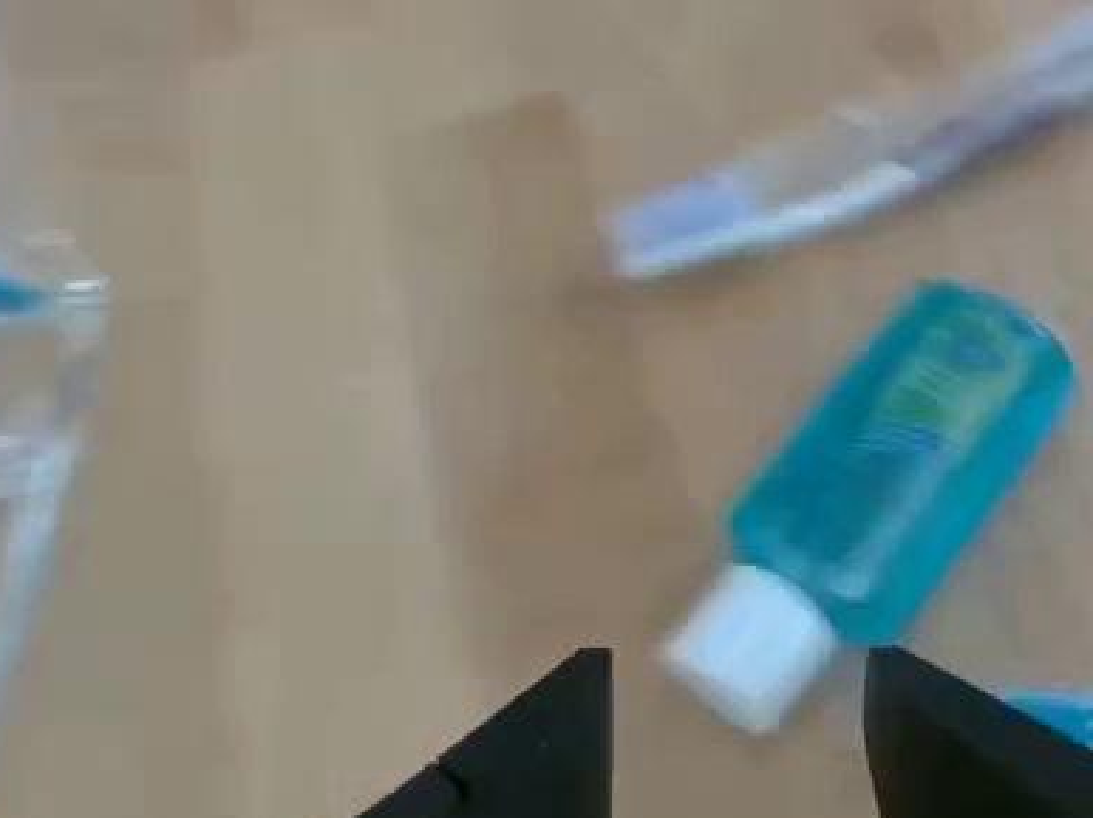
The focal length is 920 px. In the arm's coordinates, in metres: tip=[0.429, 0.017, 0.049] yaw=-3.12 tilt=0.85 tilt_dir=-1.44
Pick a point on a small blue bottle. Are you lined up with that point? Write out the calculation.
Small blue bottle: at (899, 465)
Going straight down, the gripper lands at: (746, 776)
Error right in the picture ~ 0.029 m
Error up in the picture ~ 0.047 m
Picture right, in the arm's axes = (cos(yaw), sin(yaw)) = (cos(-3.12), sin(-3.12)) = (-1.000, -0.022)
Picture up, in the arm's axes = (-sin(yaw), cos(yaw)) = (0.022, -1.000)
Move = error right * picture right + error up * picture up = 0.029 * (-1.000, -0.022) + 0.047 * (0.022, -1.000) = (-0.028, -0.048) m
New position = tip + move = (0.429, 0.017) + (-0.028, -0.048) = (0.401, -0.031) m
Length of the move = sqrt((-0.028)**2 + (-0.048)**2) = 0.056 m
Lined up (within 0.02 m)? 0.056 >= 0.02, so no
